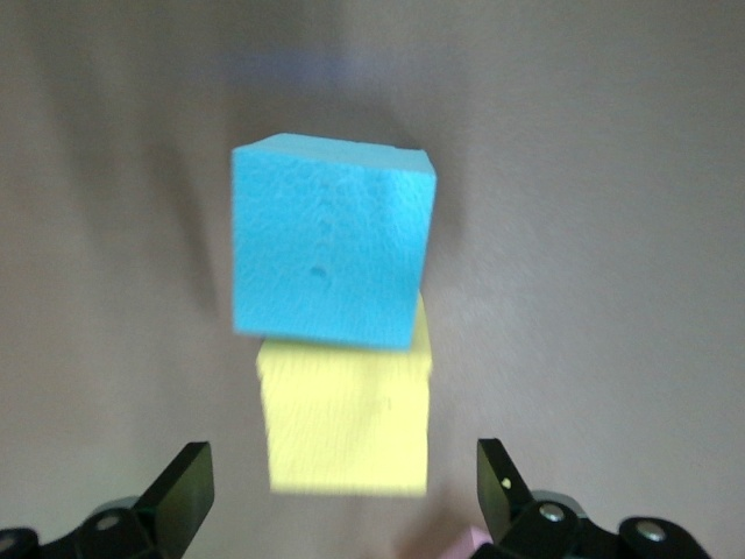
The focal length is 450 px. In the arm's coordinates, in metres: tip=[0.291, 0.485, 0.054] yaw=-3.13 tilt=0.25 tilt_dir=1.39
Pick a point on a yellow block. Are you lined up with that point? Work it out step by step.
Yellow block: pixel (345, 408)
Where the gripper would land: (345, 445)
Gap right in the image ≈ 0.000 m
Gap up in the image ≈ 0.018 m
Image right, in the arm's axes = (cos(yaw), sin(yaw)) = (cos(-3.13), sin(-3.13)) = (-1.000, -0.012)
Image up, in the arm's axes = (-sin(yaw), cos(yaw)) = (0.012, -1.000)
Move = gap right × image right + gap up × image up = 0.000 × (-1.000, -0.012) + 0.018 × (0.012, -1.000) = (0.000, -0.018) m
Target = tip + move = (0.291, 0.485) + (0.000, -0.018) = (0.291, 0.467) m
Length of the move = √(0.000² + (-0.018)²) = 0.018 m
Lined up (within 0.02 m)? 0.018 < 0.02, so yes
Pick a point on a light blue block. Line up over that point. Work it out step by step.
Light blue block: pixel (332, 214)
Where the gripper would land: (345, 445)
Gap right in the image ≈ -0.001 m
Gap up in the image ≈ 0.085 m
Image right, in the arm's axes = (cos(yaw), sin(yaw)) = (cos(-3.13), sin(-3.13)) = (-1.000, -0.012)
Image up, in the arm's axes = (-sin(yaw), cos(yaw)) = (0.012, -1.000)
Move = gap right × image right + gap up × image up = -0.001 × (-1.000, -0.012) + 0.085 × (0.012, -1.000) = (0.002, -0.085) m
Target = tip + move = (0.291, 0.485) + (0.002, -0.085) = (0.293, 0.400) m
Length of the move = √(0.002² + (-0.085)²) = 0.085 m
Lined up to begin with (within 0.02 m)? 0.085 ≥ 0.02, so no
